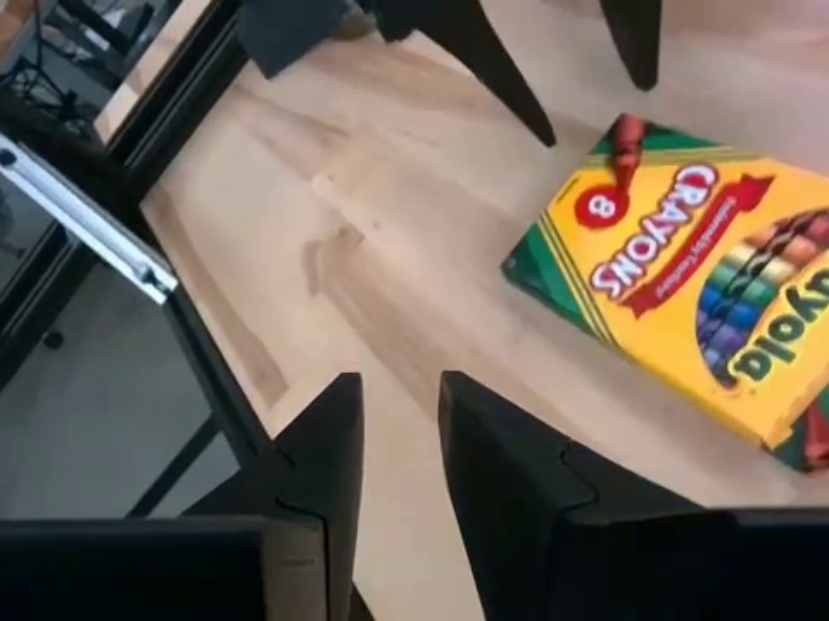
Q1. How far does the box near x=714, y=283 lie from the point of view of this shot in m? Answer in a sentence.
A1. Relative to the camera, the box sits at a depth of 0.163 m.

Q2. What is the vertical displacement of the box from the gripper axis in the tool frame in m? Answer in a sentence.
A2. In tool coordinates, the vertical delta from the gripper's pointing axis to the box is 0.005 m up.

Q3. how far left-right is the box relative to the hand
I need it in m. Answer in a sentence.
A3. Seen from the wrist camera, the box is offset from the fingertips by 0.093 m right.

